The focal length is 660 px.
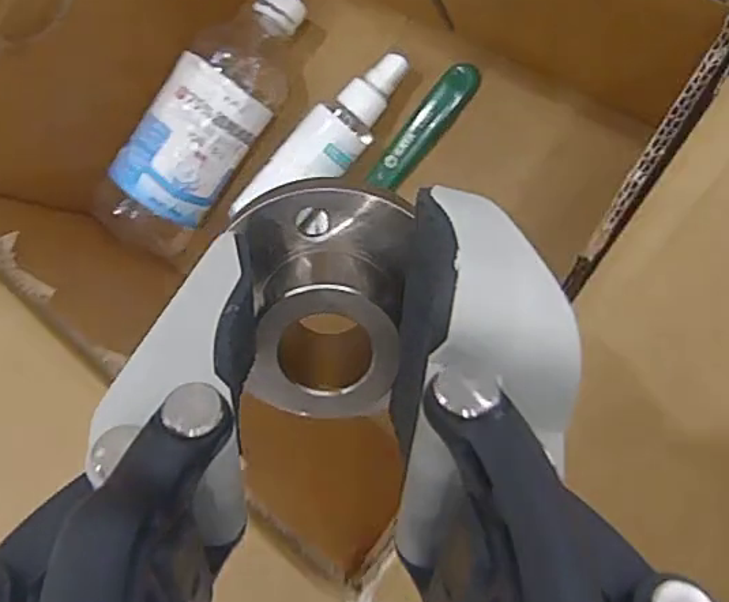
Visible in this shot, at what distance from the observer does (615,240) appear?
20.4cm

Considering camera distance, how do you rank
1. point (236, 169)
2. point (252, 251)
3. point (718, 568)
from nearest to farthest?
1. point (252, 251)
2. point (718, 568)
3. point (236, 169)

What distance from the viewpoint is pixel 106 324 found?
0.307 metres

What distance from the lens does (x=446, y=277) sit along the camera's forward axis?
4.08 inches

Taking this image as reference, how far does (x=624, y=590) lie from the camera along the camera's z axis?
0.243 ft

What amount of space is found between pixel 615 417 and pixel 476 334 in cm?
11.4

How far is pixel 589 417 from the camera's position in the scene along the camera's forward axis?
197 mm

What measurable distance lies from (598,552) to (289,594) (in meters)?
0.178

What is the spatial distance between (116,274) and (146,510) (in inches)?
12.52

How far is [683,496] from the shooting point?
176 mm

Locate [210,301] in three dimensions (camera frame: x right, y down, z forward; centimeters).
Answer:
(-2.6, 0.0, 10.7)

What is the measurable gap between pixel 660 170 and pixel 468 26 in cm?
18.2

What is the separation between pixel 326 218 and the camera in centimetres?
12.9

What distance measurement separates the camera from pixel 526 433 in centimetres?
8.3

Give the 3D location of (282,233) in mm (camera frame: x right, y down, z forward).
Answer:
(-17, -13, 129)

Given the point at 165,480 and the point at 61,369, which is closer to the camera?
the point at 165,480

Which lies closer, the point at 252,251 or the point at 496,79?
the point at 252,251
